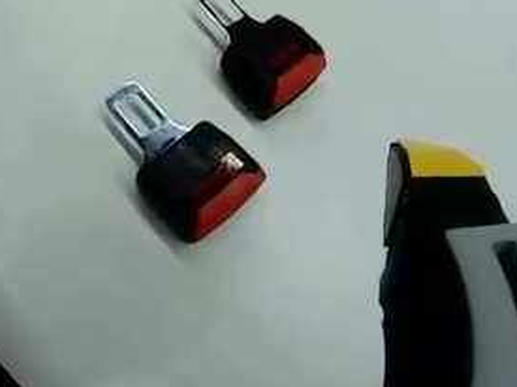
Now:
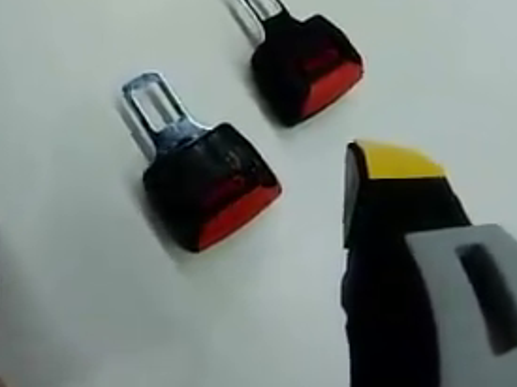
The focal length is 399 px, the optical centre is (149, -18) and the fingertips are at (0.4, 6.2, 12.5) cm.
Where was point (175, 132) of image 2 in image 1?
[160, 135]
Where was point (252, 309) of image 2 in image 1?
[251, 294]
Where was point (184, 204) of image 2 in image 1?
[176, 199]
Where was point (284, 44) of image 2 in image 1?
[250, 45]
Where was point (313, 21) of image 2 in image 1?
[273, 21]
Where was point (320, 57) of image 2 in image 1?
[283, 52]
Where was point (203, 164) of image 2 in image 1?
[189, 161]
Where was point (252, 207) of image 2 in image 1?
[241, 195]
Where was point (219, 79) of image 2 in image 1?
[191, 83]
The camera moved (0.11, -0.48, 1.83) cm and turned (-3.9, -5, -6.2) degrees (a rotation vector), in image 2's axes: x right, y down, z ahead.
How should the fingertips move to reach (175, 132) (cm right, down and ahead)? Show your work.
In image 1: (160, 135)
Lens distortion: small
Corrected for the turn = (160, 135) rotated by (3.9, 5, 6.2) degrees = (179, 107)
Disparity in y = 107 − 132 = -25 px
Pixels from centre = 107 − (-18) = 125 px
Depth = (focal length × move down − pixels from centre × move ahead) ÷ disparity = (399 × (-0.48) − 125 × 1.83) ÷ (-25) = (-191.52 − 228.75) ÷ (-25) = -420.27 ÷ (-25) = 16.8 cm
Right of the camera ≈ 1.2 cm
Down from the camera ≈ 6.7 cm
From the fingertips = (right, down, depth) − fingertips = (1.2, 6.7, 16.8) − (0.4, 6.2, 12.5) = (0.8, 0.5, 4.3) cm
Between the fingers? no
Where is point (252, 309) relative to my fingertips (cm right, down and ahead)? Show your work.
In image 1: (251, 294)
Lens distortion: too large to triangulate
Depth by eye ≈ 13.2 cm
Right of the camera ≈ 4.7 cm
Down from the camera ≈ 15.0 cm
From the fingertips = (right, down, depth) − fingertips = (4.7, 15.0, 13.2) − (0.4, 6.2, 12.5) = (4.3, 8.8, 0.7) cm
Between the fingers? no
